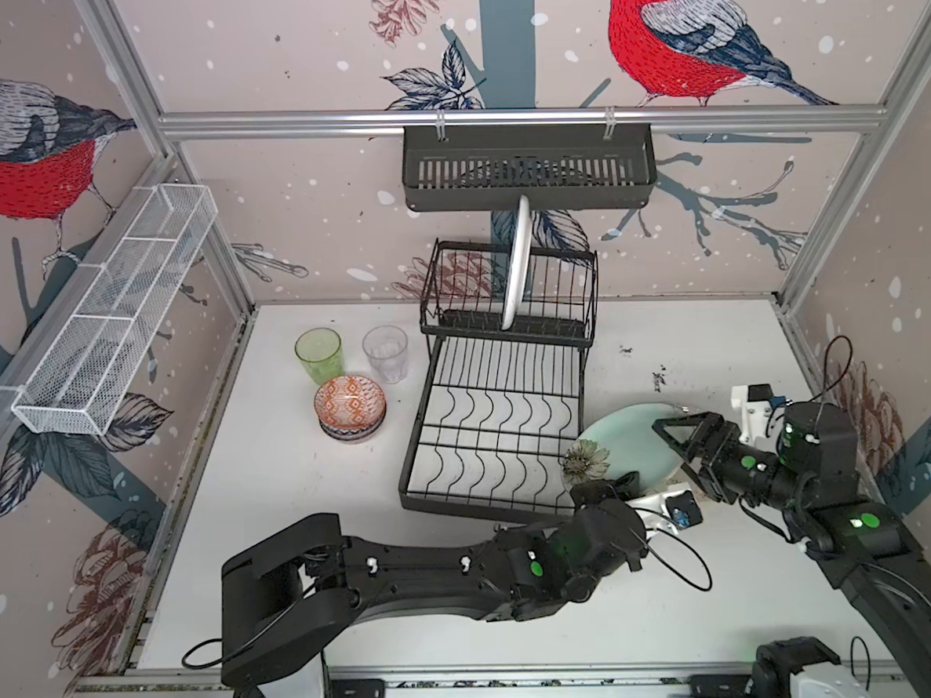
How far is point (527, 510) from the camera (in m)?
0.905
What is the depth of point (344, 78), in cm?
91.8
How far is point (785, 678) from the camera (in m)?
0.646
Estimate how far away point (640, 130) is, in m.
0.933
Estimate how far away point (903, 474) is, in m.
0.932
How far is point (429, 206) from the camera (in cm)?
93.9
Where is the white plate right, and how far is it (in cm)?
(519, 259), 78.3 cm
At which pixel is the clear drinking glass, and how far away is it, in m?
(386, 347), 1.129 m
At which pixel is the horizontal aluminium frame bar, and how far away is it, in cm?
(403, 125), 92.7 cm
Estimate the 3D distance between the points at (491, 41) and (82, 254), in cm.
67.2
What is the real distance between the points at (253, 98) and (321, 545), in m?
0.785
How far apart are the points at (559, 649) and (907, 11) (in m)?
1.063
